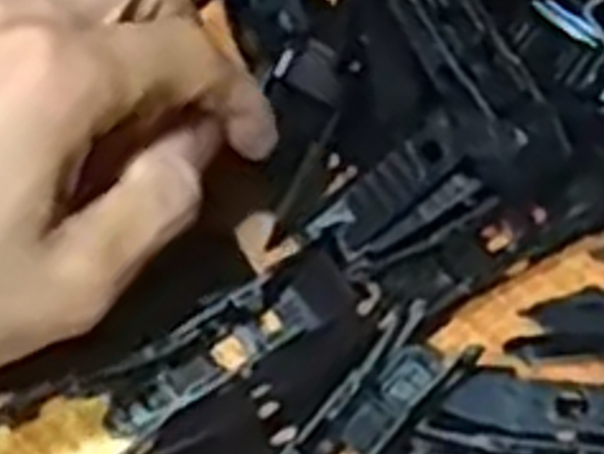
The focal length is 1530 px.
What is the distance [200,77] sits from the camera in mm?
312

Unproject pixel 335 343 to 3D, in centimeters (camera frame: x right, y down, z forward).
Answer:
(0.7, 2.6, 34.4)

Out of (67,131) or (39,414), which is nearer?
(67,131)

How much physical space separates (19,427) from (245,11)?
0.359 feet

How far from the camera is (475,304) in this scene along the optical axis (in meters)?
0.36

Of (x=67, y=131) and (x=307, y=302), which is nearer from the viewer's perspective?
(x=67, y=131)

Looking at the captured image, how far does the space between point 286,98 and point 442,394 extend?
0.252 feet

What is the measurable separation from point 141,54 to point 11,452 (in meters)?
0.10

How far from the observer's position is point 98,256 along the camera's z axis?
0.30 metres

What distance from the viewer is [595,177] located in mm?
366

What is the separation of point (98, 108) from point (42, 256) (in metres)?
0.03

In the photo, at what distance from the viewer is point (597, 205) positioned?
36.8 centimetres

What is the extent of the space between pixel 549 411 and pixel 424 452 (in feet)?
0.10

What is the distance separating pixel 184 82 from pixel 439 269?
0.277 feet

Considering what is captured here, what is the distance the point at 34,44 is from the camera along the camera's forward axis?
0.930 ft

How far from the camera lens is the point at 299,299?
0.36 m

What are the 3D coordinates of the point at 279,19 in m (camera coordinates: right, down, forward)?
(-0.005, -0.049, 0.359)

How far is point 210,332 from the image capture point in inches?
13.78

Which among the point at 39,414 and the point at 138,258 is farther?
the point at 39,414

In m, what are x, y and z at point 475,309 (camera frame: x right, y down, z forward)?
(0.041, 0.020, 0.365)

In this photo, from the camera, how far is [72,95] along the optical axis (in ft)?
0.94
